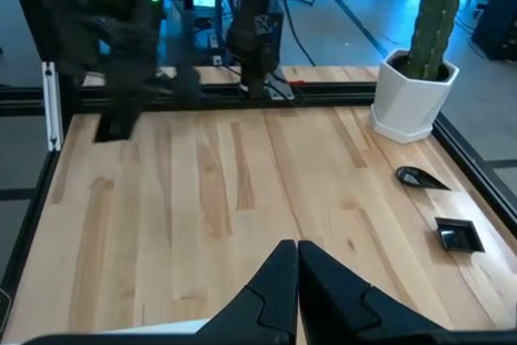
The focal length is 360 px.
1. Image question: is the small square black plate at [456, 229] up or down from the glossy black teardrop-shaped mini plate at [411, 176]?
down
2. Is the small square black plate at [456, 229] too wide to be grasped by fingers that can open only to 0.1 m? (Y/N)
N
